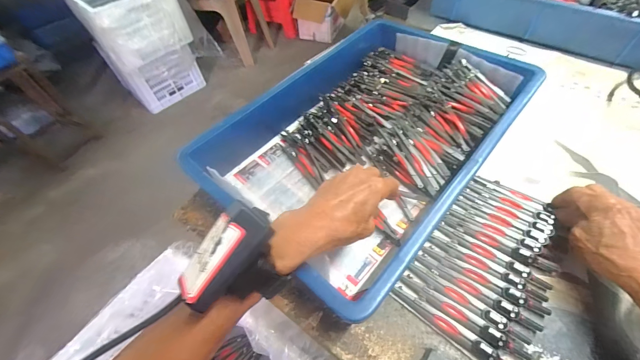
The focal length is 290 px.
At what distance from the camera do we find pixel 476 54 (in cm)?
43.6

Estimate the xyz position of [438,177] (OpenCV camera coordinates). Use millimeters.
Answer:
(152, -3, 365)

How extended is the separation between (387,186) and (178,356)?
0.693 feet

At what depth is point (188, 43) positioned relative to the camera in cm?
139.8

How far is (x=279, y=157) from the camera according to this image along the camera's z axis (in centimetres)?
42.3

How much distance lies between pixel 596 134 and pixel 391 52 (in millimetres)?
347

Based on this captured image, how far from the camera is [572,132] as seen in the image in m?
0.46

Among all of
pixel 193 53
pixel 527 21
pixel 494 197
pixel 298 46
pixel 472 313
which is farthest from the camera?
pixel 298 46

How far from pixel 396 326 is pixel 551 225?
8.41 inches

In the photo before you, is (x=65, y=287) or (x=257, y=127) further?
(x=65, y=287)

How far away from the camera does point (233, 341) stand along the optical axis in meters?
0.60

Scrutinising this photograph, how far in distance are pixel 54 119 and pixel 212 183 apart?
5.094 feet

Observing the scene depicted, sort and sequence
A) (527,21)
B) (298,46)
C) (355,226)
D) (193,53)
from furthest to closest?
1. (298,46)
2. (193,53)
3. (527,21)
4. (355,226)

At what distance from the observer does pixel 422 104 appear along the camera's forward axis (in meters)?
0.43

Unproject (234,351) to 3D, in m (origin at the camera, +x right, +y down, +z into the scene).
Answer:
(-0.177, 0.353, 0.587)

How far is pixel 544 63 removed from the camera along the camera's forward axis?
517 mm

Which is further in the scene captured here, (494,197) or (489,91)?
(489,91)

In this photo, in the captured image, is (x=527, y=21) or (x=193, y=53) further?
(x=193, y=53)

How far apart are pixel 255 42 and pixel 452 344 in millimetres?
1908

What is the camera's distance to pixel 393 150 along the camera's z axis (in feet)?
1.28

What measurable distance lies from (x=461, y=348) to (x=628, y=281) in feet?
0.49

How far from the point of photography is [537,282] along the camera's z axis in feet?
0.98

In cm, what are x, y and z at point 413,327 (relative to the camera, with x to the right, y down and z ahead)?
(9.5, 14.9, 28.9)
